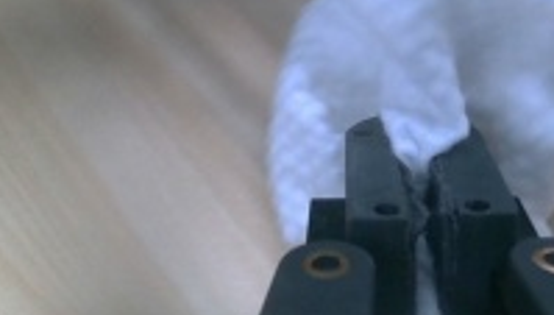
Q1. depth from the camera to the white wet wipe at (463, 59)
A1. The distance between the lens and the white wet wipe at (463, 59) is 8.4 centimeters.

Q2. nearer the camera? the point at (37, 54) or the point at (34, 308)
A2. Of the point at (37, 54) and the point at (34, 308), nearest the camera position is the point at (34, 308).

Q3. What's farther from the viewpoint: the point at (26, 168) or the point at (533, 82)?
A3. Measured from the camera, the farther of the point at (26, 168) and the point at (533, 82) is the point at (26, 168).

